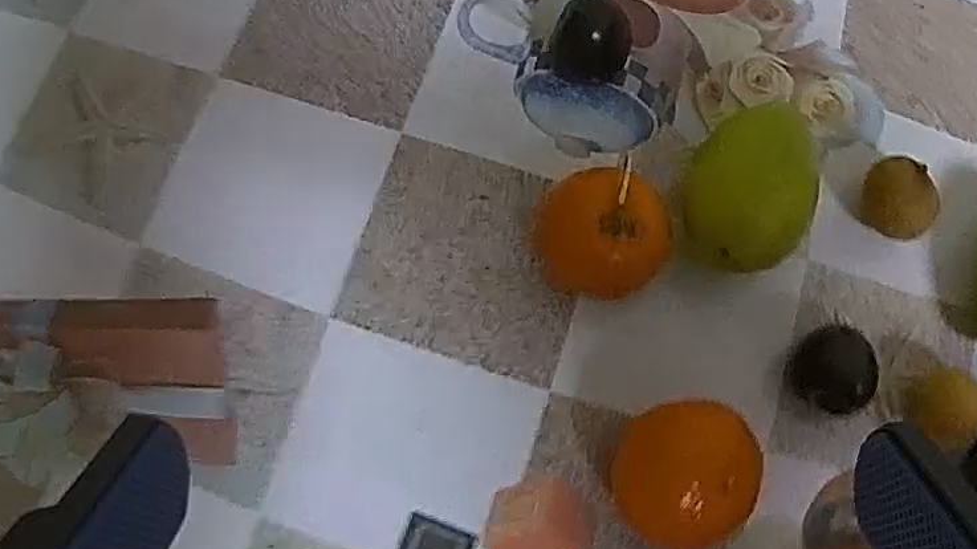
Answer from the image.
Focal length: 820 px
The small orange at (x=599, y=223) measures 3.6 centimetres across.
Taking depth into account, the small orange at (x=599, y=223) and the dark fruit at (x=834, y=373) are 7.9 centimetres apart.
